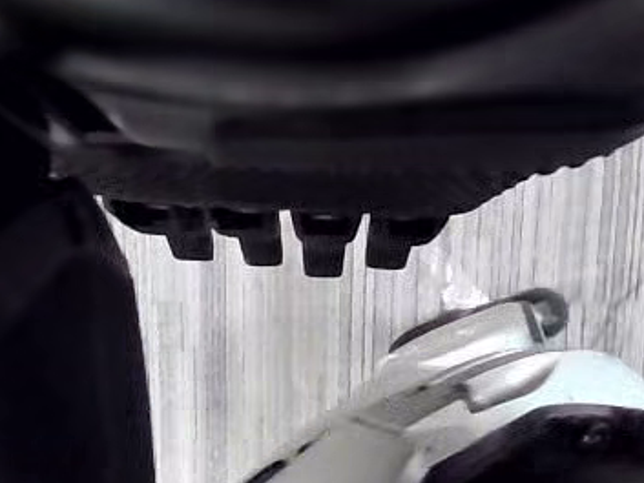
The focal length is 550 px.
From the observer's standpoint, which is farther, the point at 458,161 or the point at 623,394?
the point at 623,394

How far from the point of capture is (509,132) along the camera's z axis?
0.063m

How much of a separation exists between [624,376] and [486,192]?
0.482ft

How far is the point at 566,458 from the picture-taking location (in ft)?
0.294

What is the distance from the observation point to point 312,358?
633 mm

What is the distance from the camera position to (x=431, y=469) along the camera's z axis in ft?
0.287

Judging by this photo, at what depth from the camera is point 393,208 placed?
84 mm

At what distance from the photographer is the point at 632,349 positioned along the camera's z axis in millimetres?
592

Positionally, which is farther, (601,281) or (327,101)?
(601,281)

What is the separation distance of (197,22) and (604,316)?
0.642m

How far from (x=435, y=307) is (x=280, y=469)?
0.529m

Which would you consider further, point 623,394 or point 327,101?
point 623,394

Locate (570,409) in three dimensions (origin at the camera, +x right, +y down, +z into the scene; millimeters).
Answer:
(51, 34, 107)

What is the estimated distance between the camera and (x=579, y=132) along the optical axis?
0.063 meters

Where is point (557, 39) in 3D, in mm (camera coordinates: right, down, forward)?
(23, -19, 55)

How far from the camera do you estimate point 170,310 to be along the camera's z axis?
672 mm

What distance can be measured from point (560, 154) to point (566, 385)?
0.379 ft

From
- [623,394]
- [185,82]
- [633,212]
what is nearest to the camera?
[185,82]

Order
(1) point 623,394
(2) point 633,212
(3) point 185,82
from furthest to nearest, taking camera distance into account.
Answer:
1. (2) point 633,212
2. (1) point 623,394
3. (3) point 185,82

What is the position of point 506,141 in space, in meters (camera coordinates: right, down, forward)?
(0.021, -0.011, 0.064)

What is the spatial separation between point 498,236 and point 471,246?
3.2 centimetres

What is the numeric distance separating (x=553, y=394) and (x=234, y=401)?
0.553m

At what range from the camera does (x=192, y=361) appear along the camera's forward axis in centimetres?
66.8
